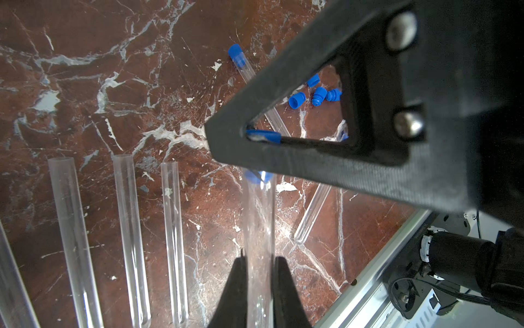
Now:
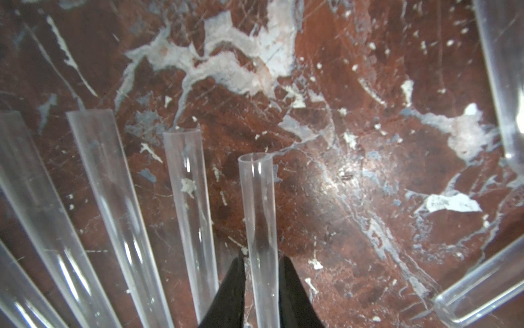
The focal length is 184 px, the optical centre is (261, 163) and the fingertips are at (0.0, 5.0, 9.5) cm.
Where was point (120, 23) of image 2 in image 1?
[142, 122]
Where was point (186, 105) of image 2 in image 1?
[169, 153]
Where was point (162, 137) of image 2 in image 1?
[156, 168]
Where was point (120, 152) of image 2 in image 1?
[132, 177]
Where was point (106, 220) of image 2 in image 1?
[121, 222]
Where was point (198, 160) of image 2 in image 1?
[175, 177]
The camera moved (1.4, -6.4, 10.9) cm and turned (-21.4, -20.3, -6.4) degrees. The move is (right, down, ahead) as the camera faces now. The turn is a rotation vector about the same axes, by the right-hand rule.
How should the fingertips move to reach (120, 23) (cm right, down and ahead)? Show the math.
Same point in image 1: (142, 122)
Lens distortion: small
Corrected for the turn = (142, 122) rotated by (21.4, 20.3, 6.4) degrees = (217, 42)
Disparity in x = 217 − 120 = 97 px
Pixels from centre = 217 − 261 = -44 px
Depth = (focal length × move right − pixels from centre × move ahead) / disparity = (184 × 1.4 − (-44) × 10.9) / 97 = (257.6 − (-479.6)) / 97 = 737.2 / 97 = 7.6 cm
Right of the camera ≈ -5.8 cm
Down from the camera ≈ -5.4 cm
Offset = (right, down, depth) − fingertips = (-5.8, -5.4, 7.6) − (0.0, 5.0, 9.5) = (-5.8, -10.4, -1.9) cm
Would closing now pinch that exact spot? no
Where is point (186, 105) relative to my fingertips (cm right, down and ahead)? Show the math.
Same point in image 1: (169, 153)
Lens distortion: small
Corrected for the turn = (169, 153) rotated by (21.4, 20.3, 6.4) degrees = (242, 77)
Disparity in x = 242 − 186 = 56 px
Pixels from centre = 242 − 261 = -19 px
Depth = (focal length × move right − pixels from centre × move ahead) / disparity = (184 × 1.4 − (-19) × 10.9) / 56 = (257.6 − (-207.1)) / 56 = 464.7 / 56 = 8.3 cm
Right of the camera ≈ -3.4 cm
Down from the camera ≈ -2.4 cm
Offset = (right, down, depth) − fingertips = (-3.4, -2.4, 8.3) − (0.0, 5.0, 9.5) = (-3.4, -7.4, -1.2) cm
Would closing now pinch that exact spot? no
